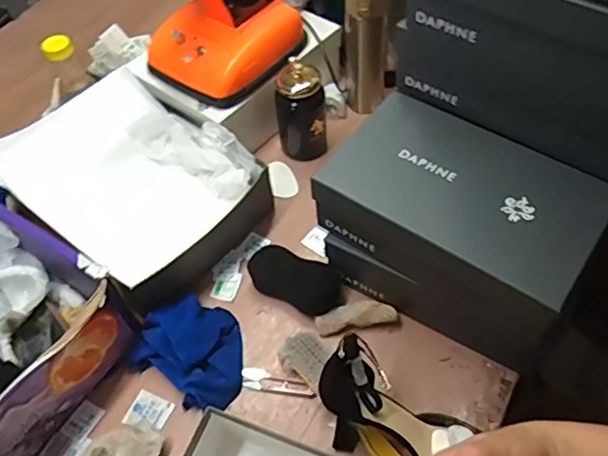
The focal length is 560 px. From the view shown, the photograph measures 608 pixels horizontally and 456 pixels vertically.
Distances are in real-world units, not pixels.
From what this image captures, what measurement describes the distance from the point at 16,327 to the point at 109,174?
0.818 ft

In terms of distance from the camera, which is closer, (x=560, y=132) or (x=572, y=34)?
(x=572, y=34)

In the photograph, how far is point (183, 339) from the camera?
0.705m

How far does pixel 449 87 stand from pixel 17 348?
631mm

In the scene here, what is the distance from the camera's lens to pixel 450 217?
0.598 meters

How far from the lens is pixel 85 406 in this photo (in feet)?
2.302

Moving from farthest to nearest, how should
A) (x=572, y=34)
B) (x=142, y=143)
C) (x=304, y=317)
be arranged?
(x=142, y=143) → (x=304, y=317) → (x=572, y=34)

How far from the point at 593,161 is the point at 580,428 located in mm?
305

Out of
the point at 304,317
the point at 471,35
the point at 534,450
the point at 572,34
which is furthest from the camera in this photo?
the point at 304,317

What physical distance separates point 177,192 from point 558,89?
1.730 ft

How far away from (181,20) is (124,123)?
180 millimetres

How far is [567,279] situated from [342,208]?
24.8 cm

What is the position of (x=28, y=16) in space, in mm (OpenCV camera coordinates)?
(-579, -443, 1187)

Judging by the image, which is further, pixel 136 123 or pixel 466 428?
pixel 136 123

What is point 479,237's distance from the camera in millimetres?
582

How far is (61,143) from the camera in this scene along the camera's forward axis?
2.749 feet

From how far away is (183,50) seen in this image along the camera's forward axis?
0.841 metres

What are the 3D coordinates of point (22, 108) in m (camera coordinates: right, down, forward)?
(-0.516, -0.219, 1.038)

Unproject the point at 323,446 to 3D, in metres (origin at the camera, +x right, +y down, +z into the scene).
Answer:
(0.023, 0.255, 0.656)

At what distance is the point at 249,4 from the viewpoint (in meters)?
0.837

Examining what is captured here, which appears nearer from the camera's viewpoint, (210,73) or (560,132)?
(560,132)

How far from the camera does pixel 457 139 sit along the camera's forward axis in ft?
2.157

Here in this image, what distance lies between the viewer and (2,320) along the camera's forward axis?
71.5 cm
